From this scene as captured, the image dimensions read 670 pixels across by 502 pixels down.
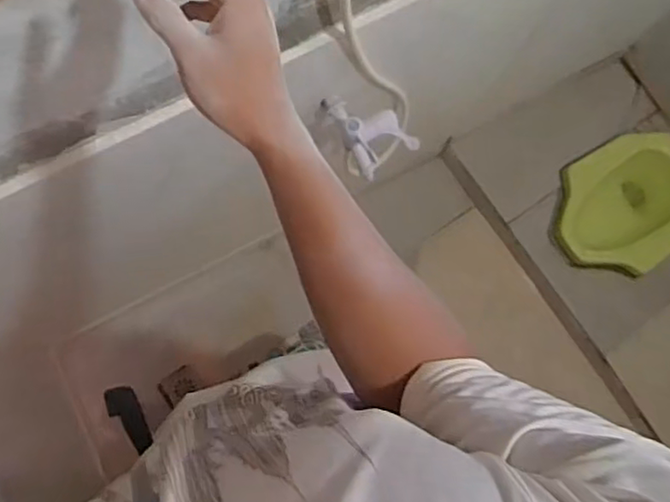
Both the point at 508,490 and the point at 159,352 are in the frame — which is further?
the point at 159,352

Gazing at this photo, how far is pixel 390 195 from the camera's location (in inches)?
82.26

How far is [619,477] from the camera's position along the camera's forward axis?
0.324 meters

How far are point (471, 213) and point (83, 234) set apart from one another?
107.8cm

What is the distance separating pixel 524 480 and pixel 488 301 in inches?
71.42

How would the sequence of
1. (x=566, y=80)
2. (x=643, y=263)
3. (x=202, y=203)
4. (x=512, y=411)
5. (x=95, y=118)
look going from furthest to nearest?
(x=643, y=263) > (x=566, y=80) > (x=202, y=203) > (x=95, y=118) > (x=512, y=411)

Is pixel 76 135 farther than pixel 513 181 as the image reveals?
No

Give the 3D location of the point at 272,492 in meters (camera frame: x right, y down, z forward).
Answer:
(-0.032, 0.124, 0.347)

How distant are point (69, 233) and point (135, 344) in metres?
0.364

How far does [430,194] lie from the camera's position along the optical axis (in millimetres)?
2035

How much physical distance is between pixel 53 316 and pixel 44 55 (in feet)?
3.541

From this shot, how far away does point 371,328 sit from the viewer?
1.608 feet

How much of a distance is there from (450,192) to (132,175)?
3.036 feet

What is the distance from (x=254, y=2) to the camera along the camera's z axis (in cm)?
43.4

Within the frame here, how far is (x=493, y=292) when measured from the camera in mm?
2073

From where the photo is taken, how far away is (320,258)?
1.602 feet

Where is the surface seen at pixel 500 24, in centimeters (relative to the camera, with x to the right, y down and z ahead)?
(43.1, -59.1, 176.9)

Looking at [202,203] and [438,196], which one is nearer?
[202,203]

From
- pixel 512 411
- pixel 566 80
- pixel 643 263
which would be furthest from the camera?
pixel 643 263

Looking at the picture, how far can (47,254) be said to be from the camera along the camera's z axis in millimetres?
1527

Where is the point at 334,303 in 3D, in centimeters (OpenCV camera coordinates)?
(0.0, 3.9, 49.7)

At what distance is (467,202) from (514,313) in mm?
372

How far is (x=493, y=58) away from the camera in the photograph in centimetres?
180.4
